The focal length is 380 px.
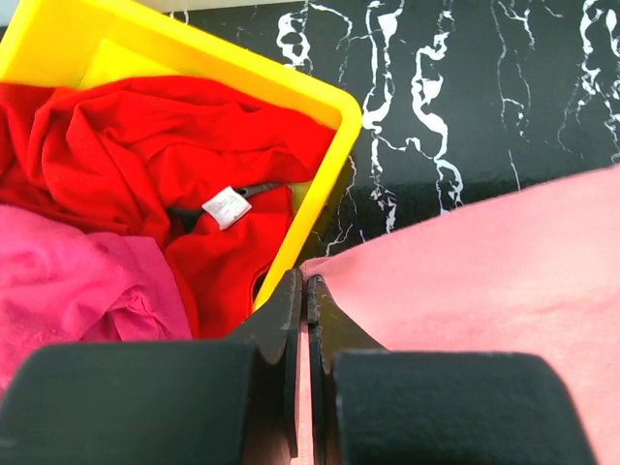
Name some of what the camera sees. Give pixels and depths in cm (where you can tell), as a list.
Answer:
- red t-shirt [156,145]: 26.4 cm
- magenta t-shirt [68,281]: 17.2 cm
- cloth [484,281]

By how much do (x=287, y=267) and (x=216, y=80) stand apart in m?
0.152

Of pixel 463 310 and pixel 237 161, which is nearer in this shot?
pixel 463 310

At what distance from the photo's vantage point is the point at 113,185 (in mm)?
246

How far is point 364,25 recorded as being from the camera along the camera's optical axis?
0.972 ft

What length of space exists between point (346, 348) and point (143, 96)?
10.20 inches

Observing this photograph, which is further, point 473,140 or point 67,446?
point 473,140

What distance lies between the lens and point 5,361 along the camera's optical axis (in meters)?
0.153

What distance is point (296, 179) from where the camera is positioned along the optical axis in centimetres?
27.8

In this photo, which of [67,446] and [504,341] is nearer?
[67,446]

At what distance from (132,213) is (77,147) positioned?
0.198 ft

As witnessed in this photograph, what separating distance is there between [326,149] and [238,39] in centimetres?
13.1

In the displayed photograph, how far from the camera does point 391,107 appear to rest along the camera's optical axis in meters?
0.291

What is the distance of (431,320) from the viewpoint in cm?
21.4

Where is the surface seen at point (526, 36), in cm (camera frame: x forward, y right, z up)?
(28.4, 16.4, 15.2)

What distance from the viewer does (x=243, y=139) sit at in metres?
0.268

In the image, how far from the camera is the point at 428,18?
11.49 inches

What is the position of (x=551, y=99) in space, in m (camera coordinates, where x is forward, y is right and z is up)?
(0.280, 0.180, 0.102)
